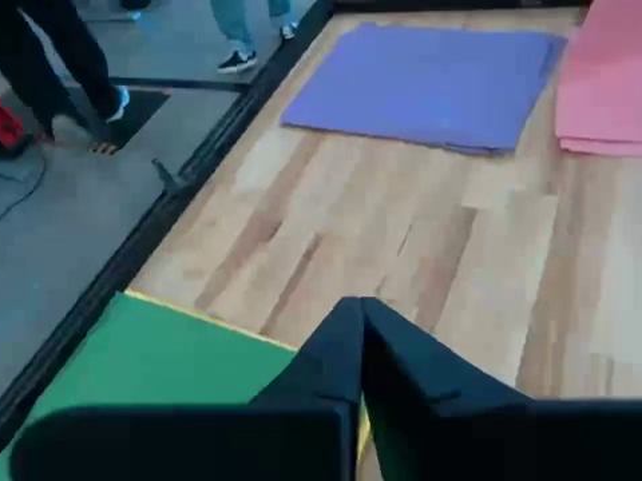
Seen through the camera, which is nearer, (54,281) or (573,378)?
(573,378)

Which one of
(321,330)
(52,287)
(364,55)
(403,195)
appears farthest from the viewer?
(52,287)

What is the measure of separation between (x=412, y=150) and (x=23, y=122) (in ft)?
10.146

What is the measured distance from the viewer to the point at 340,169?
51.5 cm

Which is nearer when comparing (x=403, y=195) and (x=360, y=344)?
(x=360, y=344)

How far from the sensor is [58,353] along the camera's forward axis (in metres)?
0.441

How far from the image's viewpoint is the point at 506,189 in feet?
1.419

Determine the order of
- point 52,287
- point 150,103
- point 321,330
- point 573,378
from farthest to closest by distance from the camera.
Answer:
point 150,103, point 52,287, point 573,378, point 321,330

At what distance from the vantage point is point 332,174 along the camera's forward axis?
0.514m

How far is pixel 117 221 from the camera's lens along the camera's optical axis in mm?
1942

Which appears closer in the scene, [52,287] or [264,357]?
[264,357]

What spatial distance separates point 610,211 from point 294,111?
39.9 centimetres

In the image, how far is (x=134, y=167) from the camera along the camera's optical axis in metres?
2.152

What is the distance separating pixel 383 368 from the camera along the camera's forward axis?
3.20 inches

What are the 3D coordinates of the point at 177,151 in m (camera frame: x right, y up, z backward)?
(-0.706, 0.437, -2.134)

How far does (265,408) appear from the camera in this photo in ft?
0.122

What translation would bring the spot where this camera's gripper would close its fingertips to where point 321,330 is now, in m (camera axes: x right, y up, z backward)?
(-0.011, 0.002, 0.025)

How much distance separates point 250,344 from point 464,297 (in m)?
0.197

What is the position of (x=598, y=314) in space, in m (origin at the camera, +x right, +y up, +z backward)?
(0.219, -0.059, -0.337)

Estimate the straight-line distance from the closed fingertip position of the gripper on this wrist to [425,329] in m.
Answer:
0.277

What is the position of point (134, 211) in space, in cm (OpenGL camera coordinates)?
(-83.8, 12.9, -194.9)

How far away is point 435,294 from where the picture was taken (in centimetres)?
38.6

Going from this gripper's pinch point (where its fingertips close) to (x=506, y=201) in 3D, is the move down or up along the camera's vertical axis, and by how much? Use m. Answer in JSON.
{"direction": "up", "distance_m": 0.059}

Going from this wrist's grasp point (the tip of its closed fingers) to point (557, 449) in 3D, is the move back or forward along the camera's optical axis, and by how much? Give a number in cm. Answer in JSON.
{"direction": "back", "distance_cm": 7.3}

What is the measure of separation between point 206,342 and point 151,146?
6.730 feet

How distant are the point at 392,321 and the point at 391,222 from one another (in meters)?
0.364

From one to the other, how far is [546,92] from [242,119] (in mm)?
391
